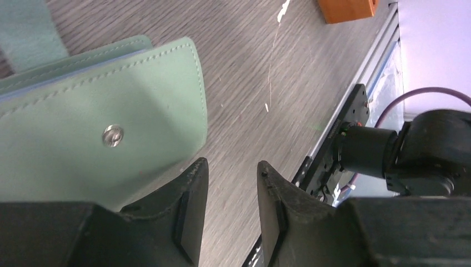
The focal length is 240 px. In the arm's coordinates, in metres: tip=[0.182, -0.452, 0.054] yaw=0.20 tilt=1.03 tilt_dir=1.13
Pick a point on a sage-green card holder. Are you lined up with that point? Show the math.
Sage-green card holder: pixel (103, 119)
Going straight down, the gripper lands at: (197, 155)
Gap right in the picture ~ -0.072 m
Gap up in the picture ~ 0.030 m
Picture right, in the arm's axes = (cos(yaw), sin(yaw)) = (cos(0.20), sin(0.20)) = (0.980, 0.199)
Picture up, in the arm's axes = (-sin(yaw), cos(yaw)) = (-0.199, 0.980)
Move = gap right * picture right + gap up * picture up = -0.072 * (0.980, 0.199) + 0.030 * (-0.199, 0.980) = (-0.077, 0.015) m
Goal = tip + move = (0.182, -0.452) + (-0.077, 0.015) = (0.105, -0.437) m
Length of the move = sqrt((-0.077)**2 + 0.015**2) = 0.078 m
Lined up (within 0.02 m)? 0.078 >= 0.02, so no
